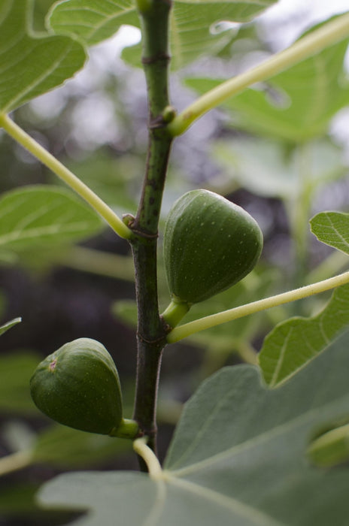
In the depth comparison of the light green leaf at [276, 166] and the fig stem at [148, 457], the closer one is the fig stem.
The green fig at [208, 246] has a depth from the camera of 31 cm.
The width across the green fig at [208, 246] works out to 4 cm.
